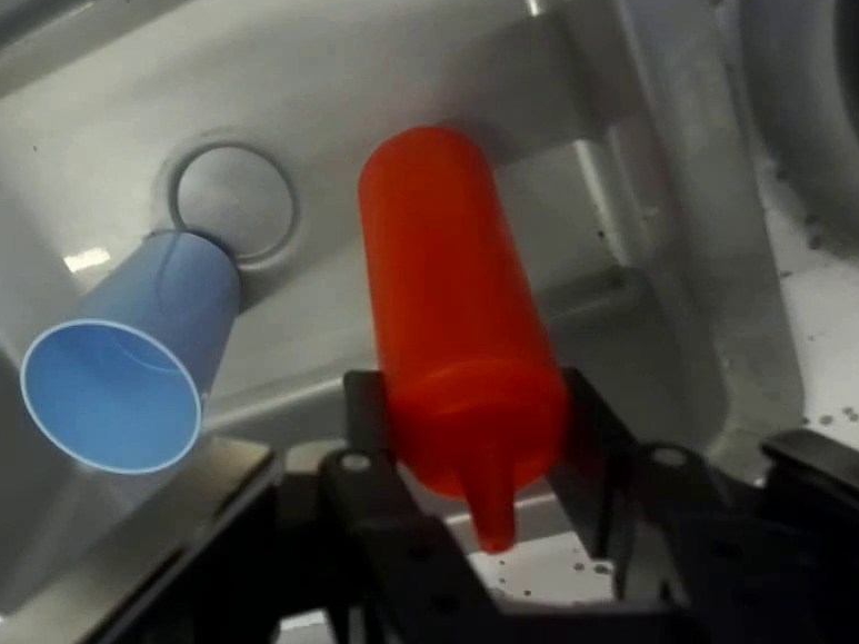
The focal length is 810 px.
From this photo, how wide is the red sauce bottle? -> Approximately 33 millimeters.
